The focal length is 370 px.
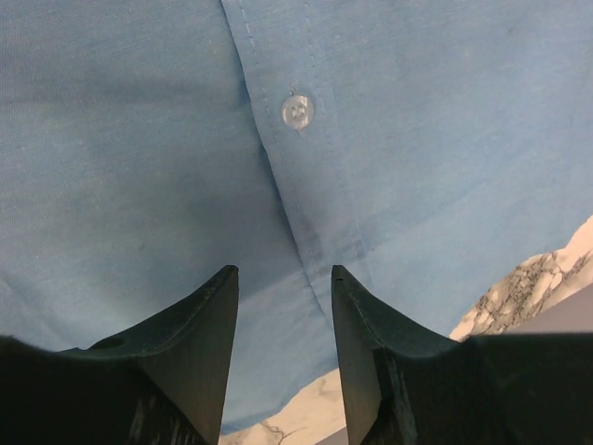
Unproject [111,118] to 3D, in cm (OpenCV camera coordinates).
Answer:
(-5.6, -3.1, 11.0)

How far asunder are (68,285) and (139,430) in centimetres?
9.0

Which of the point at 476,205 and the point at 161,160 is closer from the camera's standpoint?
the point at 161,160

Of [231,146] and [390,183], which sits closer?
[231,146]

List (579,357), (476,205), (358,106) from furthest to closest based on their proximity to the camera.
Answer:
1. (476,205)
2. (358,106)
3. (579,357)

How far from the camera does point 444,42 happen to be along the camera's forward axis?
13.4 cm

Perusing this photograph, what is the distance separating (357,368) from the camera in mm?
84

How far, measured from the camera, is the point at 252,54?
0.114 m

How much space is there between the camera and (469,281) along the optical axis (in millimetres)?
224

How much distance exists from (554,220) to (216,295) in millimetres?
215

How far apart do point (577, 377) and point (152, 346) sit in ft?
0.217

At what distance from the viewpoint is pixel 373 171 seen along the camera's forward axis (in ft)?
0.508

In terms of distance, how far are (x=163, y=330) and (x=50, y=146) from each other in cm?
6.9

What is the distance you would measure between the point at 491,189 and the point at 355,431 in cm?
14.6

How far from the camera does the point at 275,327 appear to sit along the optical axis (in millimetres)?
187

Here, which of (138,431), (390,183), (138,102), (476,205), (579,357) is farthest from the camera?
(476,205)

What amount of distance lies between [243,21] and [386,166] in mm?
80

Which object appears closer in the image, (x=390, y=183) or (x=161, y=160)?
(x=161, y=160)

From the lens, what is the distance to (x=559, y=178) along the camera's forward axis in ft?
0.658

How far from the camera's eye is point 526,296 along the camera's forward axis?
0.265 meters

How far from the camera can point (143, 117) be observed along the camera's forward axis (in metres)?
0.113

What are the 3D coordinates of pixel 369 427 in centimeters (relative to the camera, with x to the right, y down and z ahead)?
(1.5, 4.1, 7.2)

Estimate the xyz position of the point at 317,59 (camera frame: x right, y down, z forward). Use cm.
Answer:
(0.7, -5.5, 12.2)
